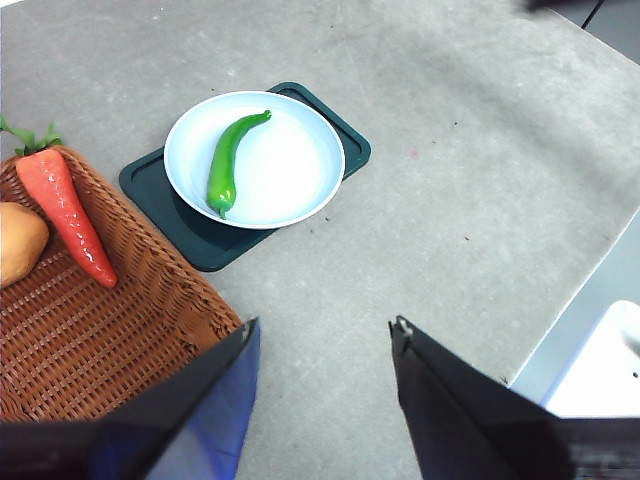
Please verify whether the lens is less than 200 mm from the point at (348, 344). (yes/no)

No

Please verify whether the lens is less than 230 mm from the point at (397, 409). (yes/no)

No

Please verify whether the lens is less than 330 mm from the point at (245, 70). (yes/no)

No

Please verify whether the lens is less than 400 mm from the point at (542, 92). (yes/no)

No

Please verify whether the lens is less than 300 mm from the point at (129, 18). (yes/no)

No

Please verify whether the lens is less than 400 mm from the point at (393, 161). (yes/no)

No

